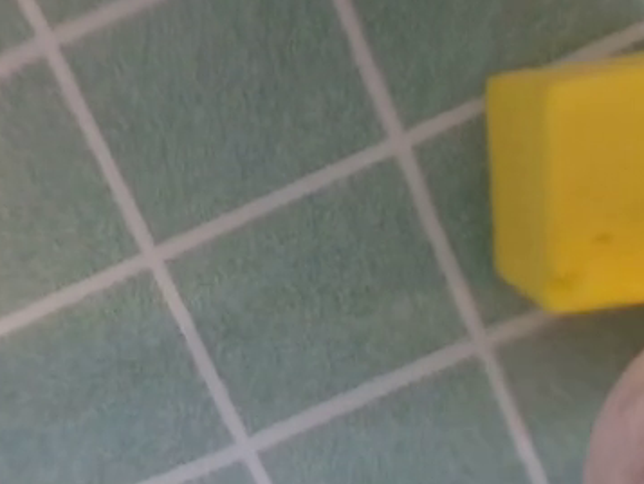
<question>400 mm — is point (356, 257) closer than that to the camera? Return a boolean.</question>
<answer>true</answer>
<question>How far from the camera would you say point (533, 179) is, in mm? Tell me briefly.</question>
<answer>Looks like 180 mm.</answer>
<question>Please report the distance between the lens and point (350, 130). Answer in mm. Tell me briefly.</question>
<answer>Approximately 211 mm.</answer>
